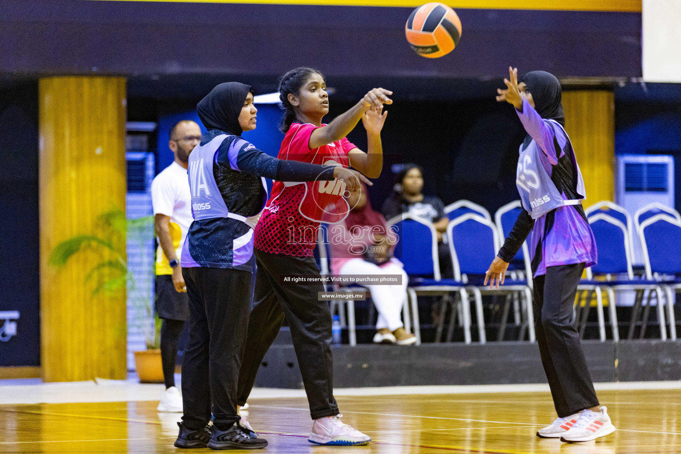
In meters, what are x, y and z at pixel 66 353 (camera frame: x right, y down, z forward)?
(-2.47, 1.14, 15.33)

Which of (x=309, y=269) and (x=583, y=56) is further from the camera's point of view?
(x=583, y=56)

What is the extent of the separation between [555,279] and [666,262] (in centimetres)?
805

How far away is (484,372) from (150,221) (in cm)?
354

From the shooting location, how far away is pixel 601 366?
1377 cm

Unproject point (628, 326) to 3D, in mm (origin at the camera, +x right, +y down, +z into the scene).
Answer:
(2744, 953, 16187)

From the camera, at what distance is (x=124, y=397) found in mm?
12148

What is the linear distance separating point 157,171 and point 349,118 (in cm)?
1243

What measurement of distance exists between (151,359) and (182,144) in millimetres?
4906

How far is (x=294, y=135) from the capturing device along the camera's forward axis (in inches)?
265

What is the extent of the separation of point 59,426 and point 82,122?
7.68 meters

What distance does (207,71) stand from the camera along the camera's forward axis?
50.4ft

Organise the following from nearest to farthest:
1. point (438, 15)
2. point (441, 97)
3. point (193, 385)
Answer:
point (193, 385), point (438, 15), point (441, 97)

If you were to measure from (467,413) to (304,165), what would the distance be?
10.7 feet

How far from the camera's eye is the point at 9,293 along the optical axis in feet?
54.1

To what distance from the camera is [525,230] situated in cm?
763

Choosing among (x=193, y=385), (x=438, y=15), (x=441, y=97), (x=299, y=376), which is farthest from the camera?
(x=441, y=97)

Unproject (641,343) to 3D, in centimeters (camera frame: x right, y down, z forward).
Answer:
(247, 96, 1392)

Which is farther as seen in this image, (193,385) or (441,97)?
(441,97)

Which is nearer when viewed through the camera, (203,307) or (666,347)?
(203,307)

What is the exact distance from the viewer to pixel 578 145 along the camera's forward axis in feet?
60.0

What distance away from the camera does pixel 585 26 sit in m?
16.5

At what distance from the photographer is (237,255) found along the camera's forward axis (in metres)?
6.35
